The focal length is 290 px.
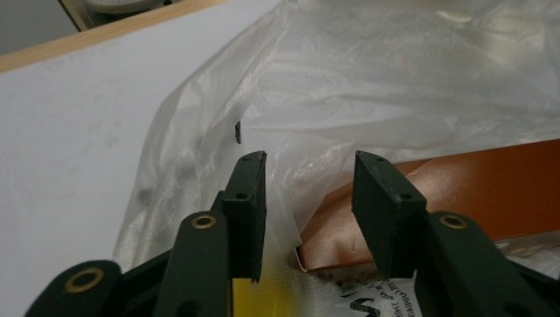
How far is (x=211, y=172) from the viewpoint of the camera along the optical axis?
220 mm

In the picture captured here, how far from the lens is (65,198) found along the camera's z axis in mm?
217

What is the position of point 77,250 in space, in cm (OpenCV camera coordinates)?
(-13.7, 6.2, 19.1)

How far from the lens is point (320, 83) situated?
0.907 feet

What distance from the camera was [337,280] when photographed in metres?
0.160

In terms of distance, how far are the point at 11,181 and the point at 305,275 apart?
246 mm

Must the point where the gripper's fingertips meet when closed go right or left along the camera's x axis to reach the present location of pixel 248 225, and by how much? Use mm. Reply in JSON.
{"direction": "left", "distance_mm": 18}

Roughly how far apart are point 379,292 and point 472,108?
18.2 cm

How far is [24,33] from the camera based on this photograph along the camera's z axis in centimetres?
107.6

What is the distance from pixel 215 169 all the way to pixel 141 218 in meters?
0.062

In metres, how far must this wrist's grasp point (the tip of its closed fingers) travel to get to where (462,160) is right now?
0.113

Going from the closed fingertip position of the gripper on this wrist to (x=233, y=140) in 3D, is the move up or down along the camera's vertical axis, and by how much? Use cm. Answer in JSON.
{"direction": "up", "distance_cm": 2.2}

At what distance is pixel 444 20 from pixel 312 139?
0.773ft

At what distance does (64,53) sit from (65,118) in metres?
0.162

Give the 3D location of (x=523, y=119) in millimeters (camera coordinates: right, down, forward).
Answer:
(196, -32, 230)

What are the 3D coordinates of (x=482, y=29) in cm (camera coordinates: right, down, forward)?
(21.9, -14.0, 30.9)

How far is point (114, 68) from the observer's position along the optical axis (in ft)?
1.042

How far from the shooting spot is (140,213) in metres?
0.205

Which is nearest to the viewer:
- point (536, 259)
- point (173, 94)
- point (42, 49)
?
point (536, 259)

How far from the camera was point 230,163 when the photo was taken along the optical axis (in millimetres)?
225

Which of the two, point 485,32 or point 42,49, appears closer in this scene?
point 485,32

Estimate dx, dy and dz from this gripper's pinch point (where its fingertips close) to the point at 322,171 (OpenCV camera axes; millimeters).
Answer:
(21, 2, 94)

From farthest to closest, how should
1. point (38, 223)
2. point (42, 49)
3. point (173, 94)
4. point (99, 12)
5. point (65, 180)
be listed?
point (99, 12) > point (42, 49) > point (173, 94) > point (65, 180) > point (38, 223)

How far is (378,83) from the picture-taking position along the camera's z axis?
0.269m

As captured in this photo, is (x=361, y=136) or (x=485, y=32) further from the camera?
(x=485, y=32)

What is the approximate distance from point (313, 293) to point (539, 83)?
27.2cm

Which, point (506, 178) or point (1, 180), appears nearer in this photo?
point (506, 178)
